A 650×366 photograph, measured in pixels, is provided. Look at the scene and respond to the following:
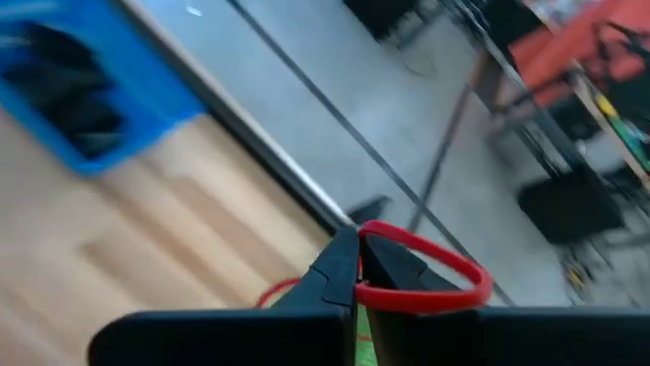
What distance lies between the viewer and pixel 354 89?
2187 millimetres

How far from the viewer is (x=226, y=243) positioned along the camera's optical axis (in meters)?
0.327

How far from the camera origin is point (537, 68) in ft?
10.683

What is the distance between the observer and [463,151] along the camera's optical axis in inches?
110.22

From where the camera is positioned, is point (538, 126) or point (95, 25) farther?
point (538, 126)

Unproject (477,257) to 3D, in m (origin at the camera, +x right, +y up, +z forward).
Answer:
(1.008, -0.513, 2.257)

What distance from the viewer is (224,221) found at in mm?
336

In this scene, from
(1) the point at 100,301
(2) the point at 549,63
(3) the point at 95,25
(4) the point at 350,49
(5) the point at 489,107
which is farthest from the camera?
(5) the point at 489,107

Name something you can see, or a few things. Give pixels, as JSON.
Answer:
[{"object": "red band", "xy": [421, 275]}]

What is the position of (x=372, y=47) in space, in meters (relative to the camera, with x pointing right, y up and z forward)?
(0.319, 1.060, 2.566)

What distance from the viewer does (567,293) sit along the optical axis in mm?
2877

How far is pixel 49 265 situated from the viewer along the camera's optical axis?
0.785 feet

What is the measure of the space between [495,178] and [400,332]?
3257 millimetres

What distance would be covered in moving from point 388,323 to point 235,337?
4.5 centimetres

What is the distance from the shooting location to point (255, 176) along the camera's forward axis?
0.380m

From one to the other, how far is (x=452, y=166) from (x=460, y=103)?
94.0 centimetres

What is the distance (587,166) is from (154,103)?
3495 millimetres

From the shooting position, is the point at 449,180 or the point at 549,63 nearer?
the point at 449,180
